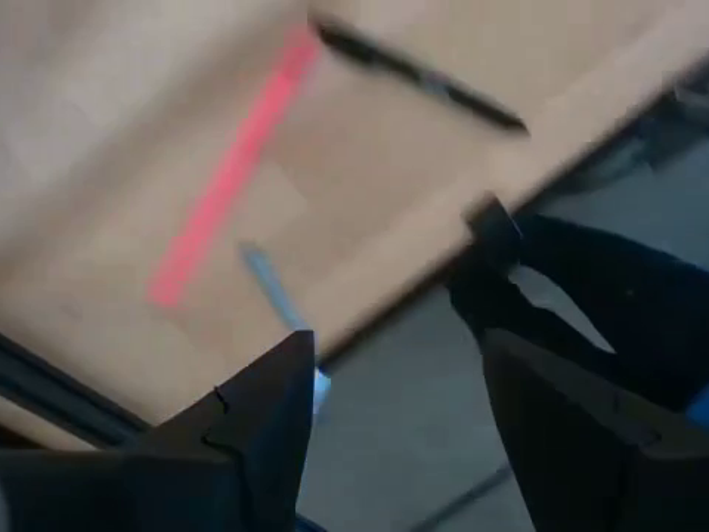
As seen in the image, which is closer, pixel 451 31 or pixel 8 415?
pixel 451 31

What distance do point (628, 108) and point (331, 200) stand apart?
0.20m

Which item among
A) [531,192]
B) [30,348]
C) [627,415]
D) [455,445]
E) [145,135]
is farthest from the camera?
[455,445]

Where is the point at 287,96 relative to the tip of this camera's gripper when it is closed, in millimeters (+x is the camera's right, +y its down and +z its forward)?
(-46, -108, 140)

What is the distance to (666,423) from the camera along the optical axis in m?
0.06

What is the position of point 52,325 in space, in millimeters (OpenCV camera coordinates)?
(-175, 35, 275)

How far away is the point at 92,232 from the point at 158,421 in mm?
142

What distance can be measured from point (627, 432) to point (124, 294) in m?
0.28

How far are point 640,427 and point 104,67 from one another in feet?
0.82

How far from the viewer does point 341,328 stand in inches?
12.93

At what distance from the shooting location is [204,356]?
31.1 centimetres

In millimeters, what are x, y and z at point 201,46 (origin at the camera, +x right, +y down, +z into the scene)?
(-73, -105, 229)

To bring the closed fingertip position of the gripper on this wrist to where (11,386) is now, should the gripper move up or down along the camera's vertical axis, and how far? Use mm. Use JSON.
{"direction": "down", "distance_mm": 48}

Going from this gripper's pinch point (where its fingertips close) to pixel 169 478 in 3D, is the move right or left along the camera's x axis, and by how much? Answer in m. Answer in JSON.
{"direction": "left", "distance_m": 0.027}

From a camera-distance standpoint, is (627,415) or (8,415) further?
(8,415)

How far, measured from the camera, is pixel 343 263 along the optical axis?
0.30 metres

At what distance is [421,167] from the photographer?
0.946 ft

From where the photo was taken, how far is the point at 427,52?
0.26 meters

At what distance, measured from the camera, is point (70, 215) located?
0.25 meters

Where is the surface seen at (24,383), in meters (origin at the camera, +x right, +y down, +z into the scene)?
(-0.188, 0.067, 0.270)

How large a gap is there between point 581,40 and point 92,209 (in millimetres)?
290

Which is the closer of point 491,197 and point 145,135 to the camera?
point 145,135

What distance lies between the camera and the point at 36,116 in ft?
0.74

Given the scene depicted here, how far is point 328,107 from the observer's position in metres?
0.26

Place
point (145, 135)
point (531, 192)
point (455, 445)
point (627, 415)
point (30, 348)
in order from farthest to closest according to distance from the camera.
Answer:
point (455, 445) → point (531, 192) → point (30, 348) → point (145, 135) → point (627, 415)

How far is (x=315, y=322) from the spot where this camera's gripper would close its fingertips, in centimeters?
21.6

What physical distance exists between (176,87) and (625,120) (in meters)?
0.28
